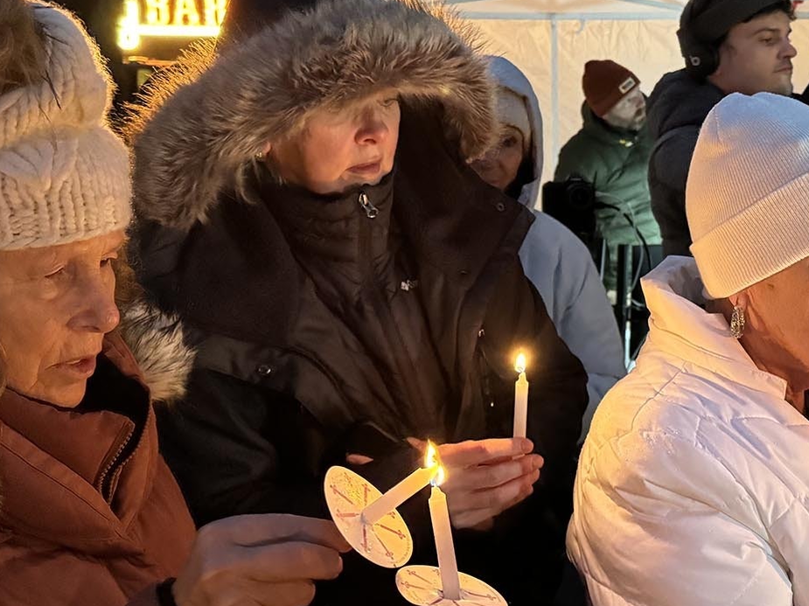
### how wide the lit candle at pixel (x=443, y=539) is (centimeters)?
1.1 cm.

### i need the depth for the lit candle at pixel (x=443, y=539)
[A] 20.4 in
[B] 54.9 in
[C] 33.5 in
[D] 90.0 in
[C]

